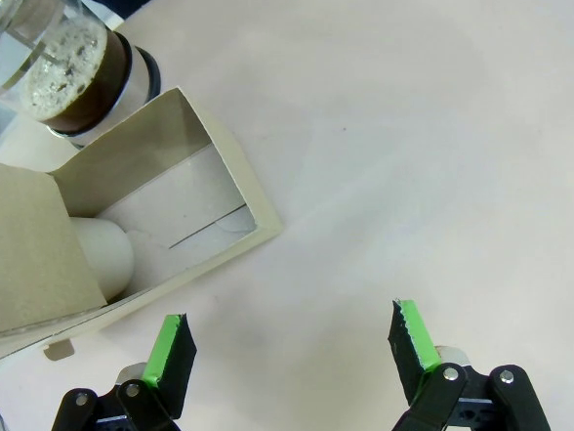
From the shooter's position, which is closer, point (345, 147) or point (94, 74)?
point (94, 74)

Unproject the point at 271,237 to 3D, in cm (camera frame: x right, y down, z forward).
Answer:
(-1.0, 1.5, 24.0)

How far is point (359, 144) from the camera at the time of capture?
240 millimetres

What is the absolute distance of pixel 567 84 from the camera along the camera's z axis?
0.221 m

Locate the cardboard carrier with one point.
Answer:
[228, 175]

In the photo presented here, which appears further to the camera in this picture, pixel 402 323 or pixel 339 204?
pixel 339 204

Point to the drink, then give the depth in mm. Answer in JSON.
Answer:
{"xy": [74, 67], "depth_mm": 175}

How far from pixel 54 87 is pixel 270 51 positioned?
161 mm

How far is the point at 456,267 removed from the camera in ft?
0.731

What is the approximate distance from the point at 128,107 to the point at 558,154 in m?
0.334

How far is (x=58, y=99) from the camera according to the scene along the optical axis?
0.179 metres

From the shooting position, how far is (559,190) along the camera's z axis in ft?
0.708

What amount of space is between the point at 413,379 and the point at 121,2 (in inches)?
15.46

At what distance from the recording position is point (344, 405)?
0.731 feet

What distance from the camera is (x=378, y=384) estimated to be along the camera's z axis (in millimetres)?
221

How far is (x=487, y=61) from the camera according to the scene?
0.765 feet

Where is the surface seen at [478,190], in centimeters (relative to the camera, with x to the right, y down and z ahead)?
(13.6, -1.9, 22.6)

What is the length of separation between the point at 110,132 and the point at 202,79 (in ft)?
0.381

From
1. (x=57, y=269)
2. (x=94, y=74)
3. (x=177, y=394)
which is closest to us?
(x=177, y=394)
